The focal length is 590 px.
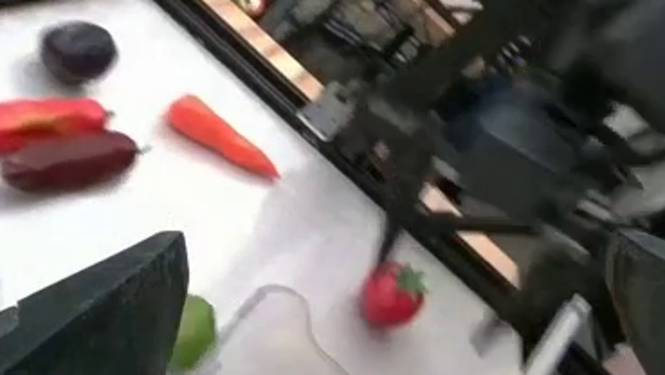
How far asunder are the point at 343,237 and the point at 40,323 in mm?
653

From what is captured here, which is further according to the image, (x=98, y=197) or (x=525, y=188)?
(x=98, y=197)

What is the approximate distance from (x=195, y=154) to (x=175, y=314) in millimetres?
550

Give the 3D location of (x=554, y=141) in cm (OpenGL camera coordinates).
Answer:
(11.6, 2.4, -30.2)

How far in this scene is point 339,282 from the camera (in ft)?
2.148

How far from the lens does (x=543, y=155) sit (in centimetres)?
29.0

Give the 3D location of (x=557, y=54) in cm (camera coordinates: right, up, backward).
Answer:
(12.6, 7.4, -32.0)

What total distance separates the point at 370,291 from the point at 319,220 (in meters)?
0.126

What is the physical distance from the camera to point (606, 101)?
0.936ft

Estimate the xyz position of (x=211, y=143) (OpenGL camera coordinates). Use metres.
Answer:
(-0.133, 0.049, -0.648)

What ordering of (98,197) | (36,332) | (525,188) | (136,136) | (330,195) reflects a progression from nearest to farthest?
(36,332) < (525,188) < (98,197) < (136,136) < (330,195)

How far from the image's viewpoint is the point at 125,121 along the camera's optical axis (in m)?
0.596

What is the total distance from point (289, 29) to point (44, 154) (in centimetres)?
236.6

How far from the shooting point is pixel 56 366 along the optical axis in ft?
0.226

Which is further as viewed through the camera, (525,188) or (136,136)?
(136,136)

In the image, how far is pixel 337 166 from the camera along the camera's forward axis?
2.707 ft

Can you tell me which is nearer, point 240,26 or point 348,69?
point 240,26

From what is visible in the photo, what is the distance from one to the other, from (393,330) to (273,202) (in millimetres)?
198

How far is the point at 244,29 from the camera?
89.8 cm

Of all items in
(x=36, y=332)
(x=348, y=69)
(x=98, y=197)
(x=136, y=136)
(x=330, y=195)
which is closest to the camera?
(x=36, y=332)

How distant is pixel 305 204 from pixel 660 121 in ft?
1.637

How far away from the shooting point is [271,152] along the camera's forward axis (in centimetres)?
74.0

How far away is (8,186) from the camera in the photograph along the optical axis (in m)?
0.455
